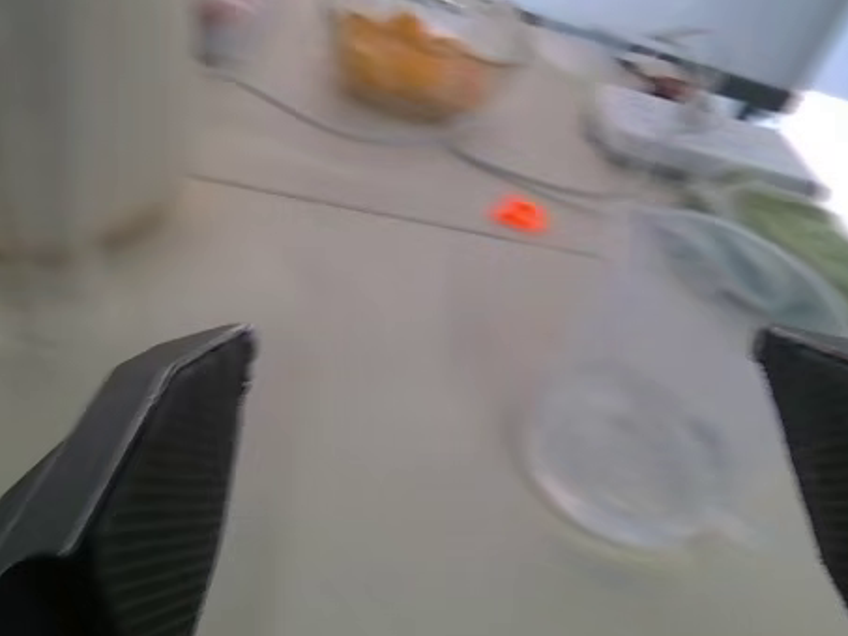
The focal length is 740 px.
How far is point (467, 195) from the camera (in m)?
0.463
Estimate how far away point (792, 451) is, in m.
0.091
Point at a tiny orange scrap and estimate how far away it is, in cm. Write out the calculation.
Pixel: (521, 216)
Opposite edges: (496, 206), (547, 223)
Span in pixels = √((547 − 496)² + (223 − 206)²) = 54 px
True span ≈ 3.5 cm
Distance from the camera = focal length × true span / span in pixels = 740 × 3.5 / 54 = 48.0 cm
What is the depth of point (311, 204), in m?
0.408
